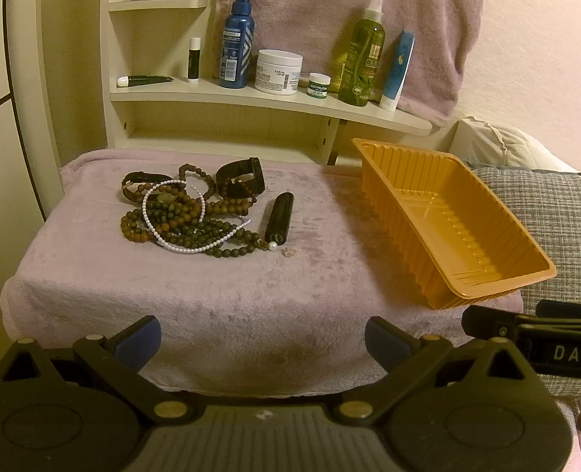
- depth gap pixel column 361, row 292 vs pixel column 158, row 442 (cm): 24
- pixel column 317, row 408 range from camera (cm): 6
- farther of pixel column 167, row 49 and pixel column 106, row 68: pixel column 167, row 49
